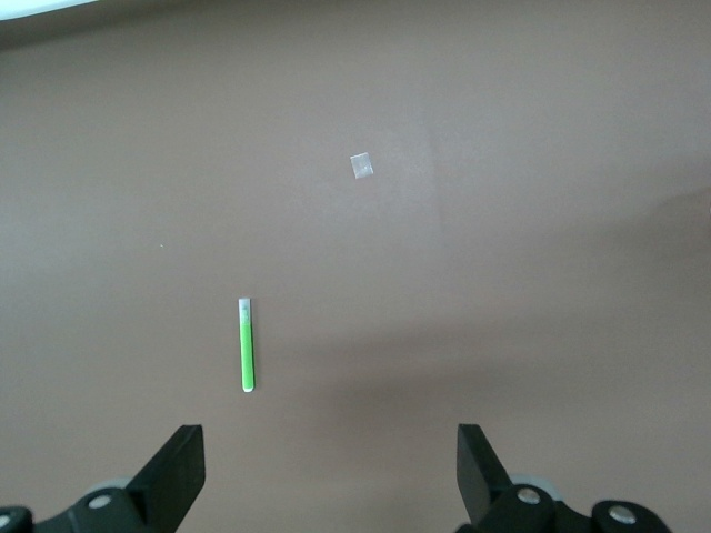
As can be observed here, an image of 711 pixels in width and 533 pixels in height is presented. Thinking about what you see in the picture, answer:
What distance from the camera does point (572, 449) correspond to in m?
0.572

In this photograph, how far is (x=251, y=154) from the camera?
1.896 ft

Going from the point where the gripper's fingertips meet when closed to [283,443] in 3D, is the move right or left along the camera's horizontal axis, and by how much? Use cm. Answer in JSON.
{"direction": "left", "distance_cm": 9.7}

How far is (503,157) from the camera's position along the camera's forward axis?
1.793 ft

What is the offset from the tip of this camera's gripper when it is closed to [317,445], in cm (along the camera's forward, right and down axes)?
(44.2, -4.9, 18.4)

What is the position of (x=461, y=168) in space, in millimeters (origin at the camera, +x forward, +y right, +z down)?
(553, 132, -133)

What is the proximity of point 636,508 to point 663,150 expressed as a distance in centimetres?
57.0

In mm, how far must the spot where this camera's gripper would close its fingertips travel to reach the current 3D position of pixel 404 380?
437

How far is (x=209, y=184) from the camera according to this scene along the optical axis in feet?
1.927

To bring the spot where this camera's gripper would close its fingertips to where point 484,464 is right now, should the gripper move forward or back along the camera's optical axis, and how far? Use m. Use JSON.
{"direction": "back", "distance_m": 0.043}

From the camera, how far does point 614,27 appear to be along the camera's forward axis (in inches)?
20.47

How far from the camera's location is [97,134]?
597 millimetres

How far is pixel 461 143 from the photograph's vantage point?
0.550 m

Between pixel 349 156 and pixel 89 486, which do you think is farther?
pixel 89 486

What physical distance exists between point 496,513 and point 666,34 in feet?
2.084

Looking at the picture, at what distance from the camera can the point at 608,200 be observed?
21.25 inches

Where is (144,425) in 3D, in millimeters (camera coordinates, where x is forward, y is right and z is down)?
(631, -316, 228)

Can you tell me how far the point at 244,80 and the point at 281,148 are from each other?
10.2cm

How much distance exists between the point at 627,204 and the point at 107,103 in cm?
70.5

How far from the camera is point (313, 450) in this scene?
0.608m

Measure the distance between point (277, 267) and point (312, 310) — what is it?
7.7 centimetres

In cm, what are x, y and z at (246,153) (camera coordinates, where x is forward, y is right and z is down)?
(57.8, -15.2, -15.8)

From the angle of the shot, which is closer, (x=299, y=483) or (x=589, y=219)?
(x=589, y=219)

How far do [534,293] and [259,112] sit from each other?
0.435 metres

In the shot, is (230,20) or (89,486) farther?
(89,486)
